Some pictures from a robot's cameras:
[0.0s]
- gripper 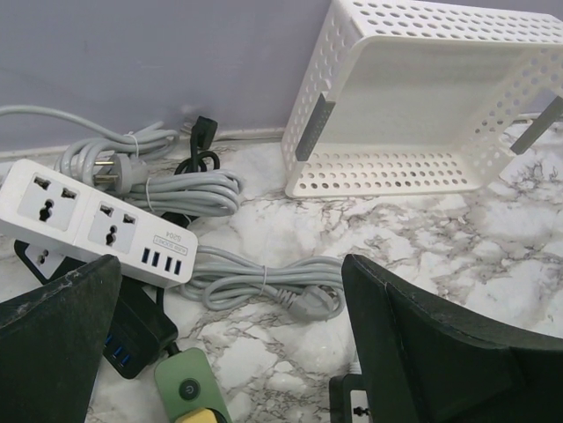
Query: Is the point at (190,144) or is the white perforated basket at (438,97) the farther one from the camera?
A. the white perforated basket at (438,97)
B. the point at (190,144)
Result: A
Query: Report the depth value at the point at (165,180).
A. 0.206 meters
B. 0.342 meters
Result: B
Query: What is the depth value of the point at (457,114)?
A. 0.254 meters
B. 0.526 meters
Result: B
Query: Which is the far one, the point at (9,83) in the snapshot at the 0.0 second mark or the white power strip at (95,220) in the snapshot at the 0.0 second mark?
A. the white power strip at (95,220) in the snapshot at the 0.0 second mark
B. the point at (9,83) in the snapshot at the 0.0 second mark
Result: B
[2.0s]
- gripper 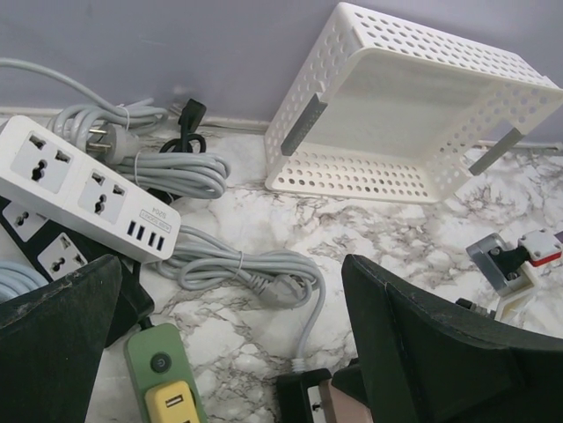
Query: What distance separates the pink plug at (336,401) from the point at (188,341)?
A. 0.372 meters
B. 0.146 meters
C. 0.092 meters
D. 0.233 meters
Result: B
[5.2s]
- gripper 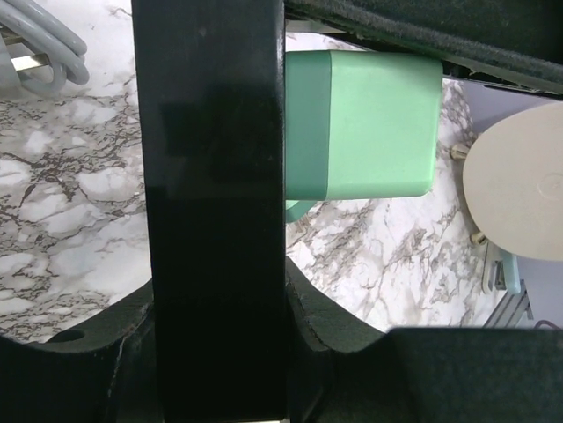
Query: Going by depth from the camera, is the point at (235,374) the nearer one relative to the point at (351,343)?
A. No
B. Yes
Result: A
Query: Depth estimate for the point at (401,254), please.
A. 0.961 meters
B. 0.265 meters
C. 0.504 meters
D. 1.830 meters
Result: C
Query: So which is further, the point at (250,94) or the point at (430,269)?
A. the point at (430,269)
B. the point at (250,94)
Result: A
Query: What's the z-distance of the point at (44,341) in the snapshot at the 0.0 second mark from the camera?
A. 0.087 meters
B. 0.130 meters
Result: A
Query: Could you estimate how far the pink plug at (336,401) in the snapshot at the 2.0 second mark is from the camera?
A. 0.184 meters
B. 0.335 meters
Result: B
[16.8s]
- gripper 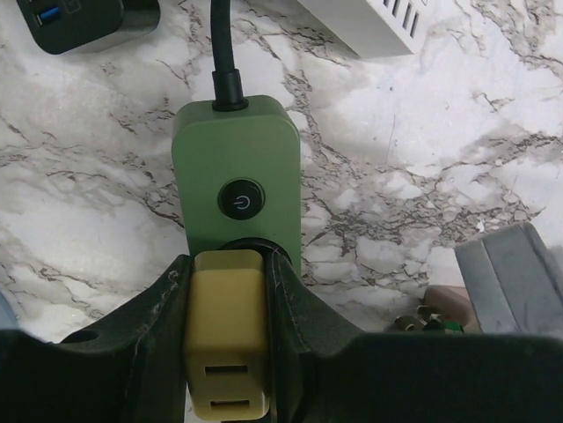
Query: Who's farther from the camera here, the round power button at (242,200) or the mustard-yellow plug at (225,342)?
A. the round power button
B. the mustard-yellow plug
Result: A
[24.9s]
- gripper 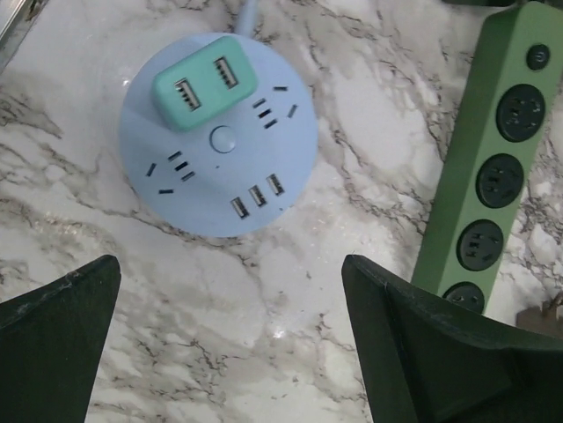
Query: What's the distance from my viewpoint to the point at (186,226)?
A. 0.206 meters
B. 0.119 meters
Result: A
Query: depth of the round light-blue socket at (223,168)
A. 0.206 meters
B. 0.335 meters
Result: A
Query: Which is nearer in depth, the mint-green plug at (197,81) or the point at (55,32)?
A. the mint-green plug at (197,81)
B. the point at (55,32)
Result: A
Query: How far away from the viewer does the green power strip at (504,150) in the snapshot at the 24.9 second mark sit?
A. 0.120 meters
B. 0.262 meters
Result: B
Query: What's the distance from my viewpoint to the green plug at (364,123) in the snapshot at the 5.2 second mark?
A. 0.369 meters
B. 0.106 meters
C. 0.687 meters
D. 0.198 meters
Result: B
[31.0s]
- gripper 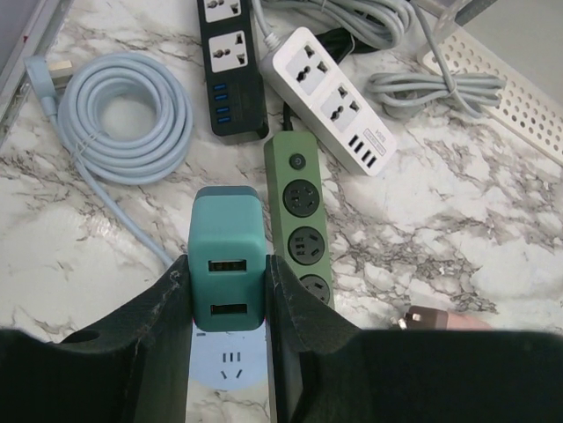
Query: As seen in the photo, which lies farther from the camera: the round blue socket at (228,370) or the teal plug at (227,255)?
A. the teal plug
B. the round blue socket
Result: B
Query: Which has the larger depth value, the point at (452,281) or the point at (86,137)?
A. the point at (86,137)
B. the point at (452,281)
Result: B
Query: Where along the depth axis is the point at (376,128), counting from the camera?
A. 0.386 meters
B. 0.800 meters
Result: A
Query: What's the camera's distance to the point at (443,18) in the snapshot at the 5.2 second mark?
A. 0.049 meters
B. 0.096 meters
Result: B
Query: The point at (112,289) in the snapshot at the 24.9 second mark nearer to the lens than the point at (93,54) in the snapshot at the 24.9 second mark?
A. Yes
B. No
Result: A
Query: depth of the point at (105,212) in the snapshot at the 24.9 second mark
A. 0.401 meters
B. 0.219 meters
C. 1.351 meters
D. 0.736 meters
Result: B
